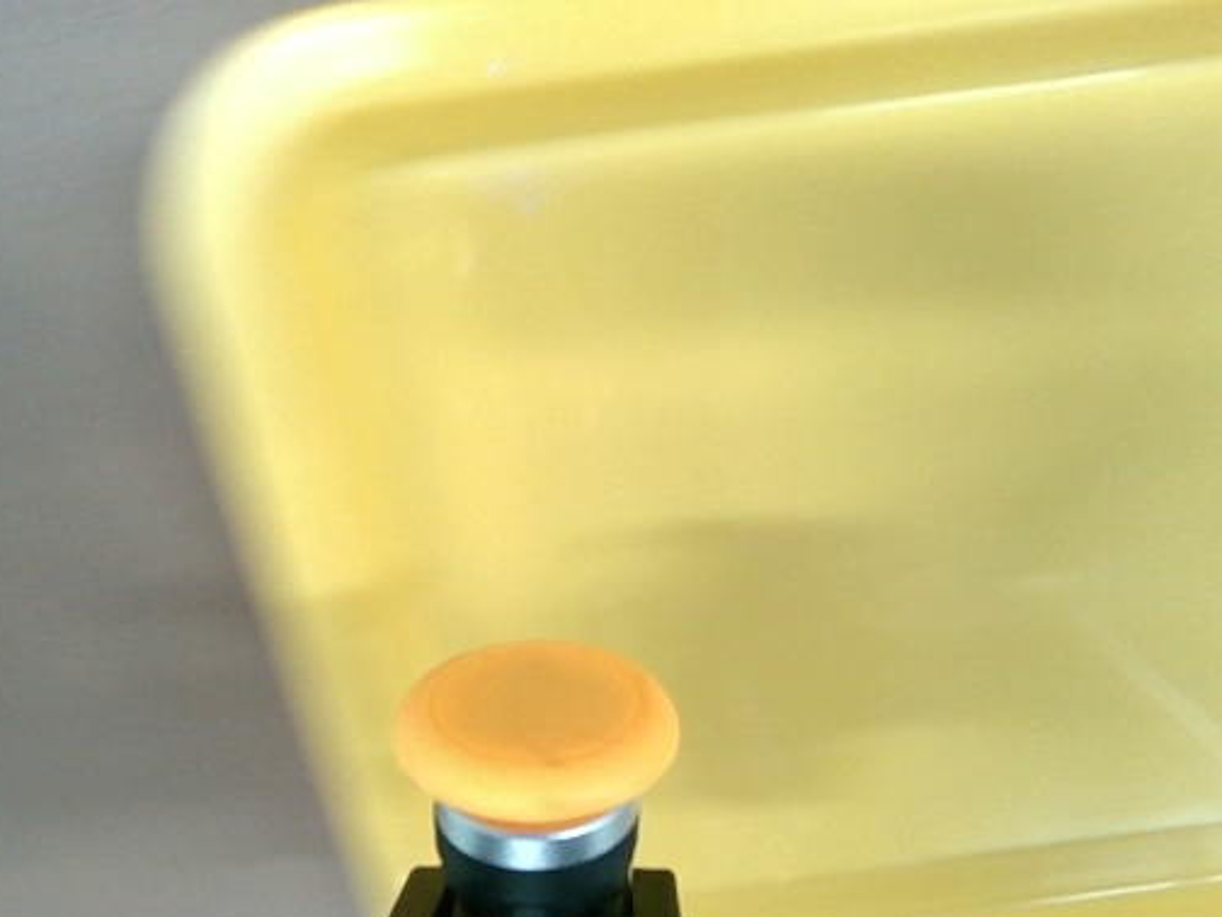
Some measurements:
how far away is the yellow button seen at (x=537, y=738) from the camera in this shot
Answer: ~5.0 inches
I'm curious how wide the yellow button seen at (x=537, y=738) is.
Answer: ~1.5 inches
